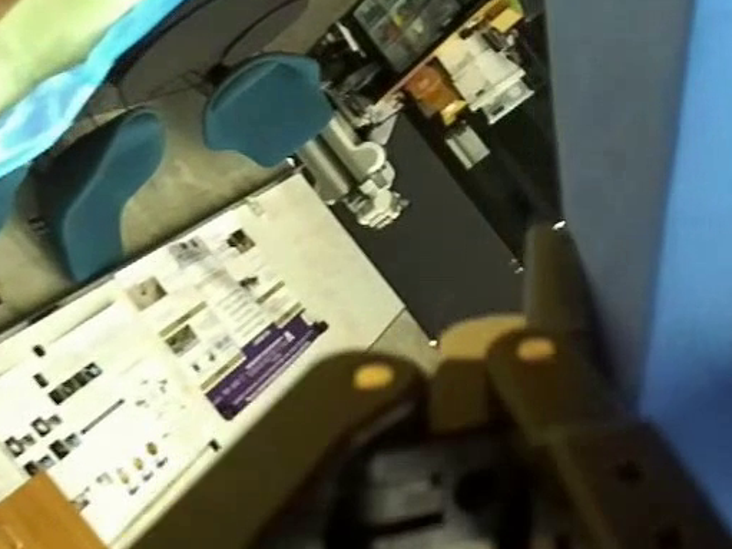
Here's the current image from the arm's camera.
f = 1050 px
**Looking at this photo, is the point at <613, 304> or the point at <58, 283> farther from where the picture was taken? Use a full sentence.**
From the camera's viewpoint, the farther of the point at <613, 304> and the point at <58, 283> is the point at <58, 283>.

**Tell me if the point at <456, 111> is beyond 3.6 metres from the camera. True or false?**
true

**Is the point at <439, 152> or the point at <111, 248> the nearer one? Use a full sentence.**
Looking at the point at <439, 152> and the point at <111, 248>, what sits nearer the lens is the point at <111, 248>.

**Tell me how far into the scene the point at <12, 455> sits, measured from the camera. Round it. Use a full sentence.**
The distance between the lens and the point at <12, 455> is 4.5 metres.

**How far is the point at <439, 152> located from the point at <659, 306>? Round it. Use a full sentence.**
Going straight from the point at <439, 152> to the point at <659, 306> covers 7.3 metres.

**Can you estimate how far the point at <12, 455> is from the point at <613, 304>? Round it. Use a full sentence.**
In the real scene, the point at <613, 304> and the point at <12, 455> are separated by 4.7 metres, point to point.

